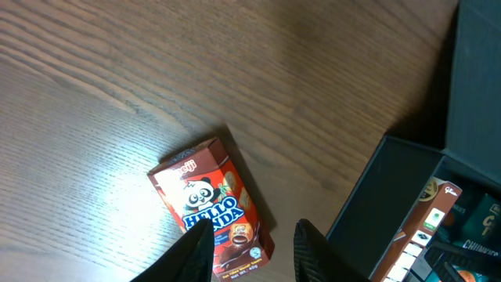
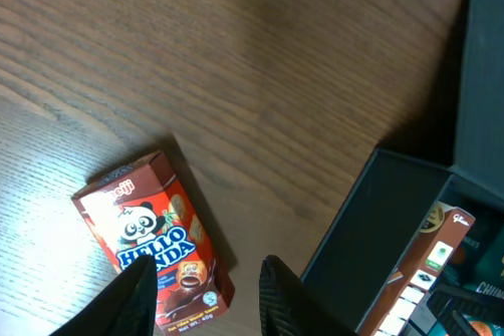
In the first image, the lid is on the right.
